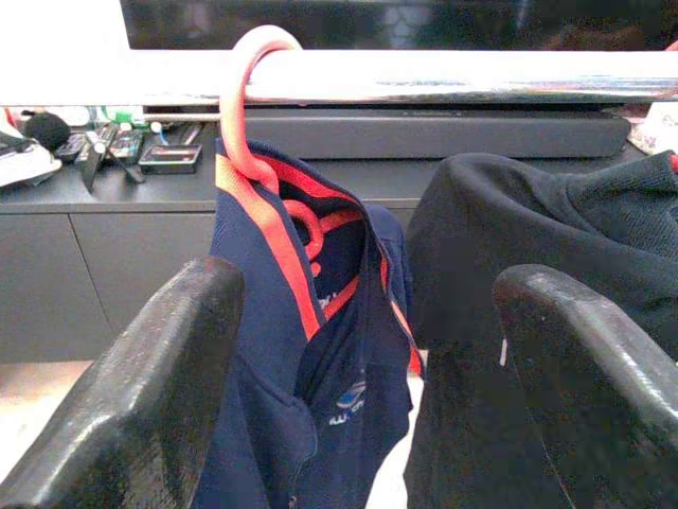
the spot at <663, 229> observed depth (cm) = 19.7
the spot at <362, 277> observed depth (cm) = 28.7
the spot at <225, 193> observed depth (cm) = 17.0
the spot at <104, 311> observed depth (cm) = 76.8
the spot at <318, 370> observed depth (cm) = 32.0
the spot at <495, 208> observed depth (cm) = 25.0
